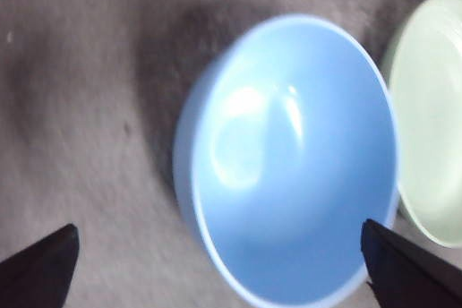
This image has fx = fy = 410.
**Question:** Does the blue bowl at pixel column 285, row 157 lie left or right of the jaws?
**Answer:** right

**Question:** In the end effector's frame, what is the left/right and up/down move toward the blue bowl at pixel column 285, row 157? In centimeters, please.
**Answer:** right 3.8, down 2.9

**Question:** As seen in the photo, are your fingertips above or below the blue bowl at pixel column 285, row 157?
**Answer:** below

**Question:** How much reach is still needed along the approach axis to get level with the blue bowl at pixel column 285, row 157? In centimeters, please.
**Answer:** 12.4

